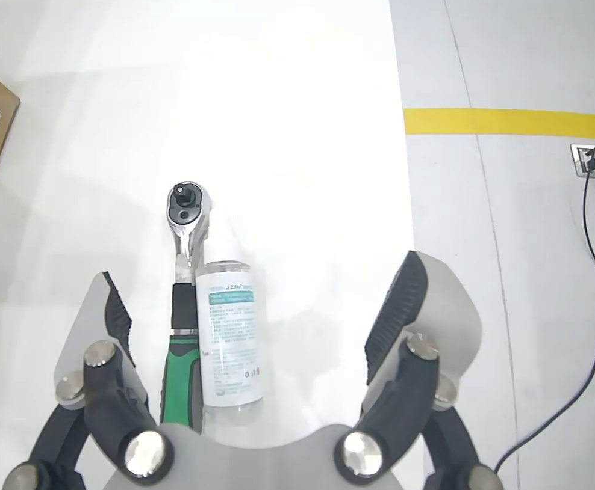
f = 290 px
Compute the depth of the surface at (392, 358) in camera coordinates. Spell it out.
Answer:
Eighty millimetres.
Estimate the distance that separates the white counter at (283, 76) and the bottle at (229, 336). Spell it out.
Answer:
Two hundred thirty-two millimetres.
What is the depth value of the surface at (563, 355)? Spell it out.
Answer:
Eight hundred forty-eight millimetres.
Say which is more distant from the camera: the white counter at (283, 76) or the bottle at (229, 336).
Answer:
The white counter.
